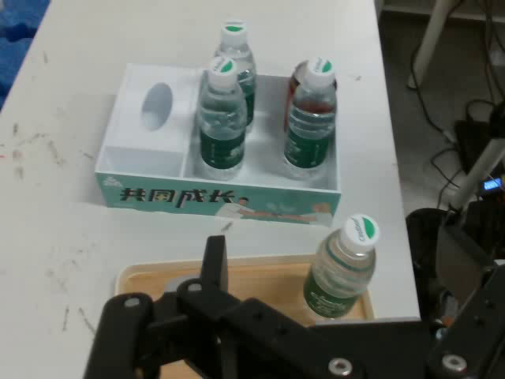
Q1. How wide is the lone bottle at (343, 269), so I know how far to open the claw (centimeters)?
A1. Roughly 5.7 cm

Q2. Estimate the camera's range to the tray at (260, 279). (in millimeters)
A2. Roughly 581 mm

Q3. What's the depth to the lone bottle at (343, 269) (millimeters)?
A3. Roughly 448 mm

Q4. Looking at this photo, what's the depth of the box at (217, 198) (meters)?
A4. Roughly 0.599 m

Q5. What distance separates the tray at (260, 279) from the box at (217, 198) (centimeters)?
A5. Roughly 11.4 cm

